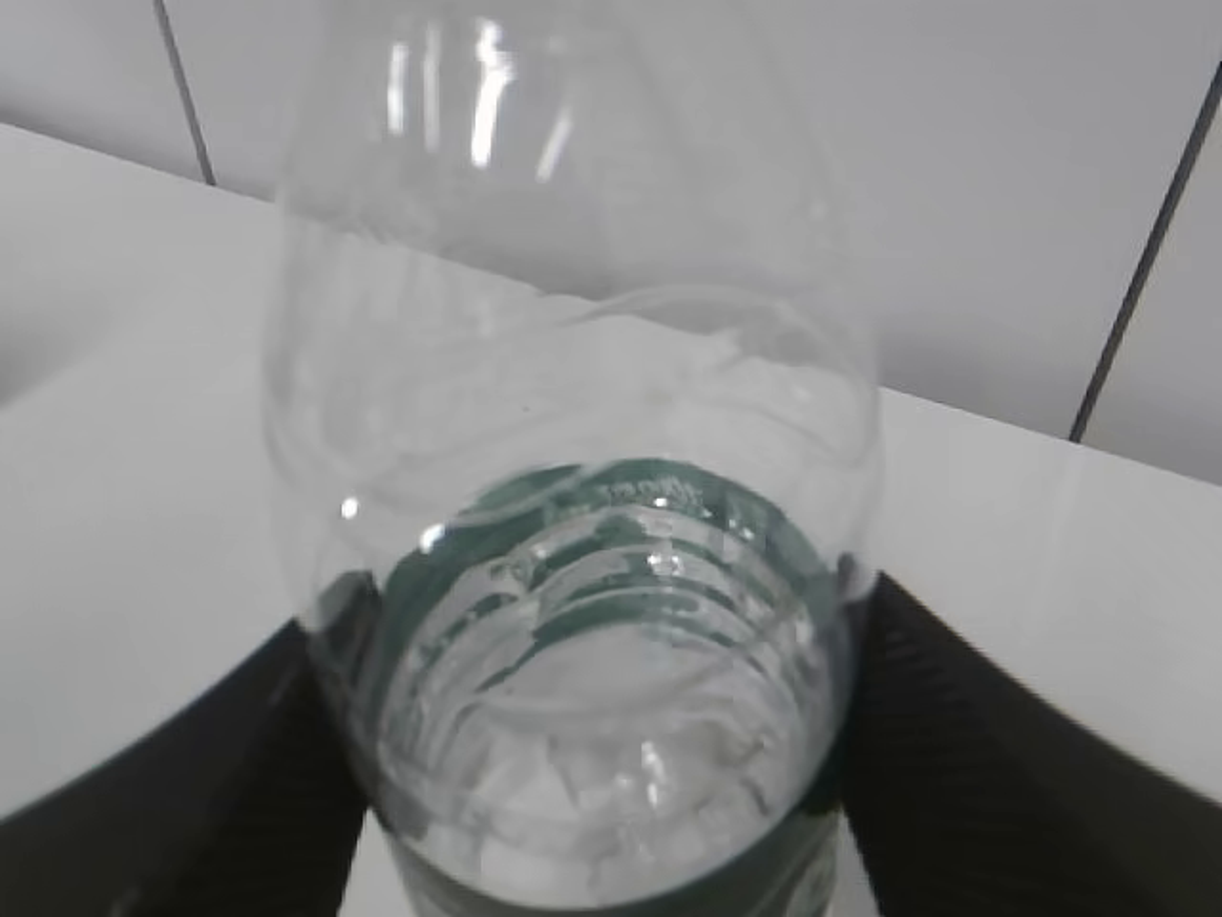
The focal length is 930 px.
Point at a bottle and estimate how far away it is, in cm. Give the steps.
Pixel: (569, 392)
Edge pixels: (272, 458), (877, 458)
Apparent size = 877 - 272 = 605 px
Physical size: about 19.8 cm
Distance from the camera = focal length * physical size / apparent size = 930 * 19.8 / 605 = 30.4 cm
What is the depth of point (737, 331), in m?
0.34
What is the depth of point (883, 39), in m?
0.28
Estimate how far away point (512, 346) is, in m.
0.34
